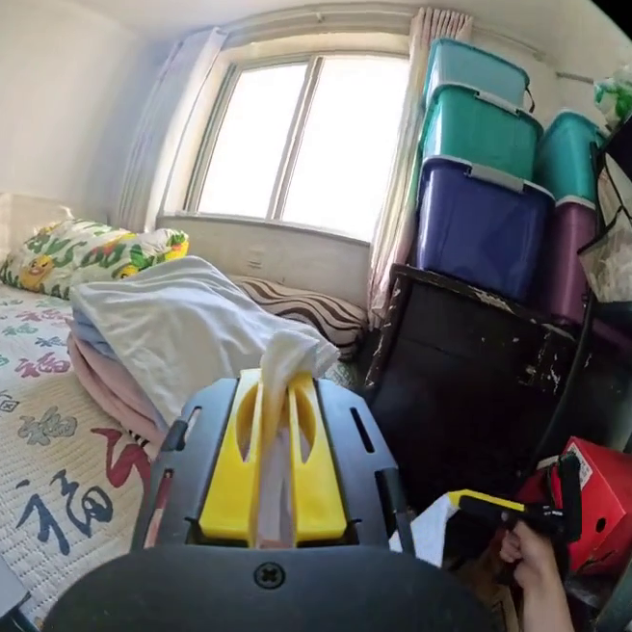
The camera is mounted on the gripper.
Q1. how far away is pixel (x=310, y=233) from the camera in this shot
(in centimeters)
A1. I'd say 165.1 cm.

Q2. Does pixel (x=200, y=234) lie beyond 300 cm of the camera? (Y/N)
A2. N

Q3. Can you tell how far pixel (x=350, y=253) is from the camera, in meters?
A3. About 1.567 m from the camera.

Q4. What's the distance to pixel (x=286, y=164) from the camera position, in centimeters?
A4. That's 188.5 cm.

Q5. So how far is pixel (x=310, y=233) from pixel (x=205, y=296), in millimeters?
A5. Best guess: 1302 mm.

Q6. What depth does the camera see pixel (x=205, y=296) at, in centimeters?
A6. Estimated at 44.9 cm.

